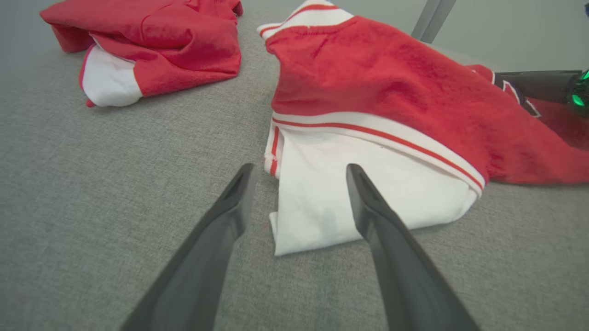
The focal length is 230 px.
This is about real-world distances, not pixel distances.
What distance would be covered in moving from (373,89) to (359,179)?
72 millimetres

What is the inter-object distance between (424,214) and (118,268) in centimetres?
17.8

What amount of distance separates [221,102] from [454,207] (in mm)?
187

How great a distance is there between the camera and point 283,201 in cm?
12.9

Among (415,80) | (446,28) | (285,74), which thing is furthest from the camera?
(446,28)

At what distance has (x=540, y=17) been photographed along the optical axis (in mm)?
529

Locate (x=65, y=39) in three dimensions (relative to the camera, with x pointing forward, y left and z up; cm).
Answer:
(20.2, 22.6, 11.5)

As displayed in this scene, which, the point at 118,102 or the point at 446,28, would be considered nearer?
the point at 118,102

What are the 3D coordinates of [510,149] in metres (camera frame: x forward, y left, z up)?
(0.157, -0.154, 0.006)

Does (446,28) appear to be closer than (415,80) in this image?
No

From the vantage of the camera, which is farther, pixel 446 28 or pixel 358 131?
pixel 446 28

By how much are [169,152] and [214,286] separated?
0.117 meters

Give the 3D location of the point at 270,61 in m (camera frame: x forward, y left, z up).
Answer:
(0.236, 0.028, 0.102)

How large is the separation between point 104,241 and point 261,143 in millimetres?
113

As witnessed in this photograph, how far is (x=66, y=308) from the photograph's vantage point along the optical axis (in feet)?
0.350

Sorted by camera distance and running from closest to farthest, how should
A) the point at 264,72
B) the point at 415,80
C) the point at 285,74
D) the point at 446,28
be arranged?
the point at 285,74 < the point at 415,80 < the point at 264,72 < the point at 446,28

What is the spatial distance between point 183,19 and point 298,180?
166 mm

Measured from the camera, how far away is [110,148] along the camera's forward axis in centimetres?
15.3

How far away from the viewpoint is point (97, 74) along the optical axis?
0.162m

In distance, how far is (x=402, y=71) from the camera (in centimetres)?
14.3

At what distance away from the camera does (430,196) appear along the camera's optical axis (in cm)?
13.9

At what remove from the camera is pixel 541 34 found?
0.551 m

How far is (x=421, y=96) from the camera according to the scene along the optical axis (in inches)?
5.89
